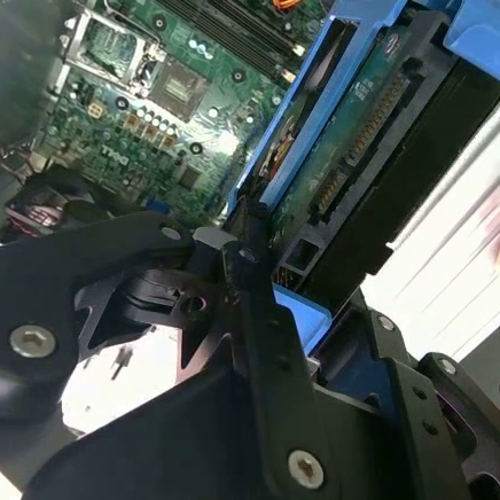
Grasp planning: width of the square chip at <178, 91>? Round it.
That'd be about 4 centimeters.
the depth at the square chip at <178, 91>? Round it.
Close to 39 centimeters.
